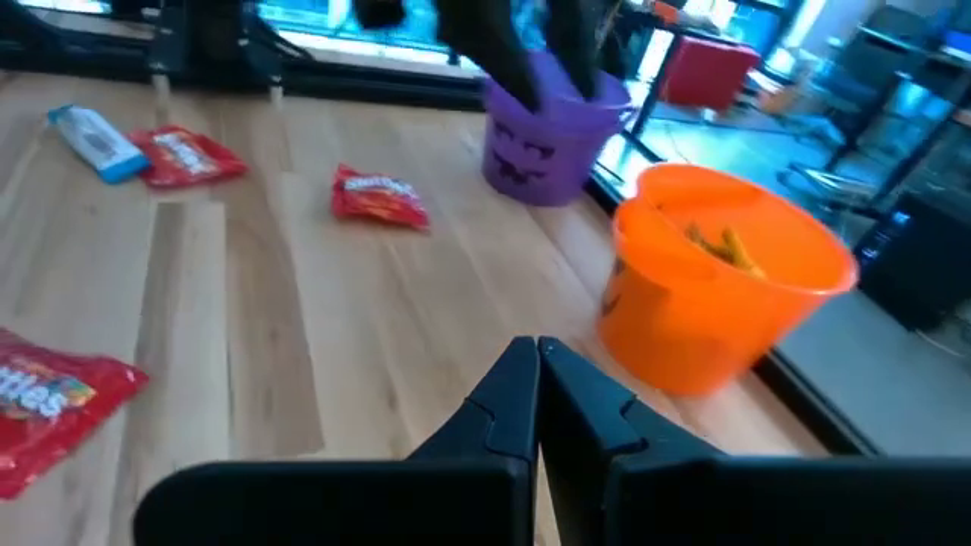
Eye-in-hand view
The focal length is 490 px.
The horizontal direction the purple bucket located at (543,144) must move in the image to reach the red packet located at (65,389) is left.
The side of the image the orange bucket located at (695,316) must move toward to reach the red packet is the left.
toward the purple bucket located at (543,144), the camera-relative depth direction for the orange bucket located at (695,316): farther
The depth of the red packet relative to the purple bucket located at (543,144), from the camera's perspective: closer.
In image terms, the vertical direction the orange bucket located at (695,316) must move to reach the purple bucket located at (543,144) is up.
